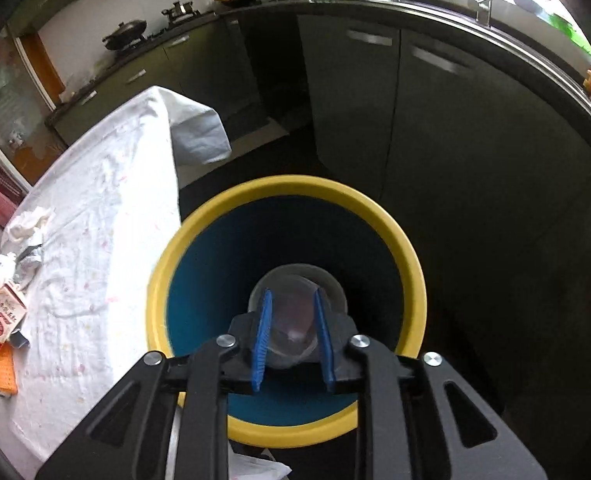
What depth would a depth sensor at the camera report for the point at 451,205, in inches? Roughly 17.5 in from the viewpoint.
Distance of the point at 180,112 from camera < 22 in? yep
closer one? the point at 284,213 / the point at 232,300 Looks like the point at 284,213.
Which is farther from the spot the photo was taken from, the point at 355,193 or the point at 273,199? It's the point at 273,199.
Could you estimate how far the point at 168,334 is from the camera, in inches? Estimated at 6.9 in.
